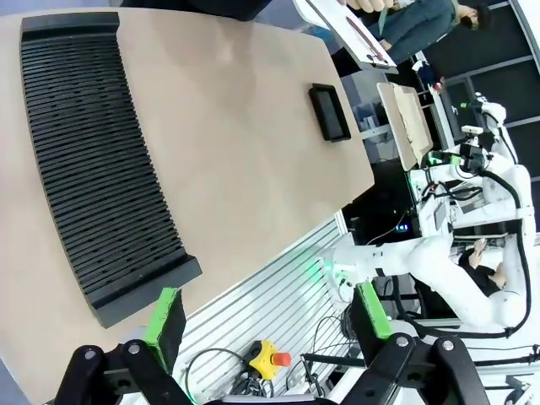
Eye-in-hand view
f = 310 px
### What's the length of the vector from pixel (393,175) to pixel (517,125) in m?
3.289m

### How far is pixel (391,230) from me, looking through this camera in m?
2.644m

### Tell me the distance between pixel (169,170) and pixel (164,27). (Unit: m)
0.316m

